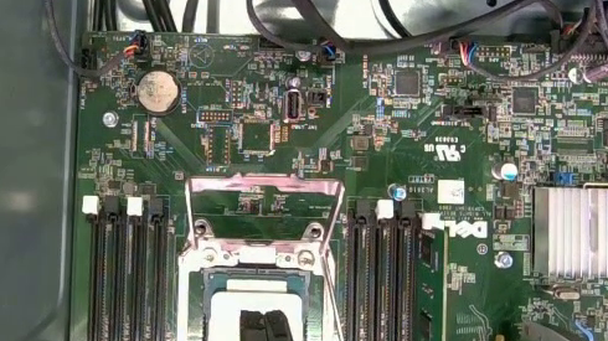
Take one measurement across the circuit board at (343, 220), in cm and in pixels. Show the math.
Real size ≈ 22.5 cm
Opposite edges: (75, 215), (533, 224)
Size in the image = √((533 − 75)² + (224 − 215)²) = 458 px
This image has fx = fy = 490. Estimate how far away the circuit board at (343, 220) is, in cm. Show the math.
Distance from the camera = focal length × real size / size in the image = 490 × 22.5 / 458 = 24.1 cm
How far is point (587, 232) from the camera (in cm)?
22.8
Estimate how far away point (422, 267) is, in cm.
22.7
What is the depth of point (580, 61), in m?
0.242
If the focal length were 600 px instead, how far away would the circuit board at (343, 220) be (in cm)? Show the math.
Distance from the camera = focal length × real size / size in the image = 600 × 22.5 / 458 = 29.5 cm
